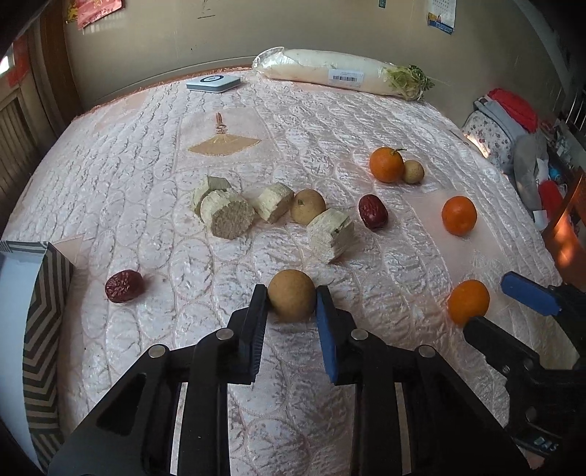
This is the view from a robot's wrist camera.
Comparing point (126, 282) and point (397, 133), the smaller distance from the camera belongs to point (126, 282).
Comparing point (365, 182) and point (247, 286), the smaller distance from the camera belongs to point (247, 286).
Comparing point (216, 60) and point (299, 94), the smaller distance from the camera belongs to point (299, 94).
